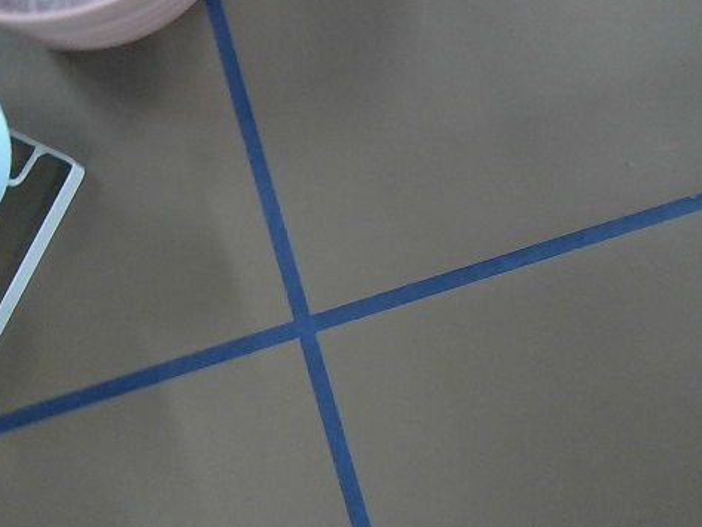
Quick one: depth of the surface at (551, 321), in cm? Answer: ~39.1 centimeters.
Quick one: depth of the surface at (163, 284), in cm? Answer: ~40.1 centimeters.
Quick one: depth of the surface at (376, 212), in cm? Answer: ~40.4 centimeters.
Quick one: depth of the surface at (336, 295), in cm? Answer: ~39.7 centimeters.
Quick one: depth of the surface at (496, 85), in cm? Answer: ~41.4 centimeters.
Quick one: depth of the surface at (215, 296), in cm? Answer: ~39.9 centimeters.
